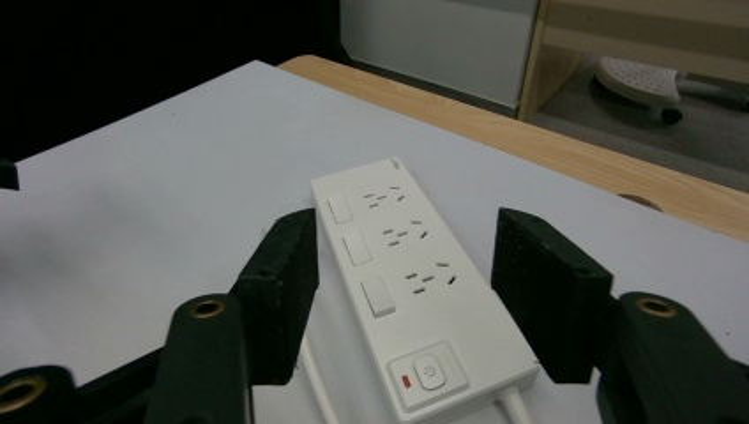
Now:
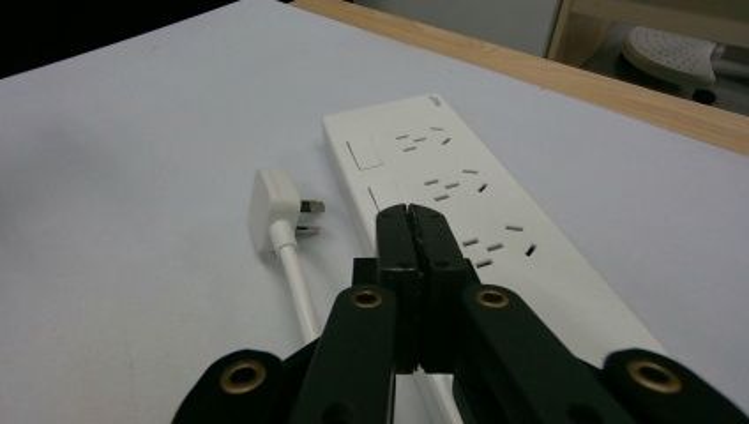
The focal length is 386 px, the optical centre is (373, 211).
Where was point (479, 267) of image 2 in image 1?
[415, 293]
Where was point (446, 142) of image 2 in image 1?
[400, 198]
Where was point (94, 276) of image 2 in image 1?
[147, 308]
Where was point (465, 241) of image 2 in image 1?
[408, 274]
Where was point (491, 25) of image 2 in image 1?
[471, 57]
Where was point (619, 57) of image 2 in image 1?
[592, 79]
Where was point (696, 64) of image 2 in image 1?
[662, 85]
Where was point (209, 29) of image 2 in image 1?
[216, 95]
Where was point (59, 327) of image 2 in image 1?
[127, 346]
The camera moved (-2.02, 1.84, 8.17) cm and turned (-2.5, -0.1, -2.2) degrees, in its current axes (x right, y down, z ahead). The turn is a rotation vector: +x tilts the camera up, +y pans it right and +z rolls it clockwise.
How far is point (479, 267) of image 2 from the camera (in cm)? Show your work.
In image 1: (415, 293)
Lens distortion: small
With the camera's turn undone = (415, 293) rotated by (2.5, 0.1, 2.2) degrees = (412, 277)
Parallax in x = 412 - 479 = -67 px
Pixels from centre = 412 - 373 = 39 px
Depth = (focal length * move right - pixels from centre * move ahead) / parallax = (386 * (-2.02) - 39 * 8.17) / (-67) = (-779.72 - 318.63) / (-67) = -1098.35 / (-67) = 16.4 cm
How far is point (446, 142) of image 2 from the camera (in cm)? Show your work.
In image 1: (400, 198)
Lens distortion: small
With the camera's turn undone = (400, 198) rotated by (2.5, 0.1, 2.2) degrees = (402, 182)
Parallax in x = 402 - 446 = -44 px
Pixels from centre = 402 - 373 = 29 px
Depth = (focal length * move right - pixels from centre * move ahead) / parallax = (386 * (-2.02) - 29 * 8.17) / (-44) = (-779.72 - 236.93) / (-44) = -1016.65 / (-44) = 23.1 cm
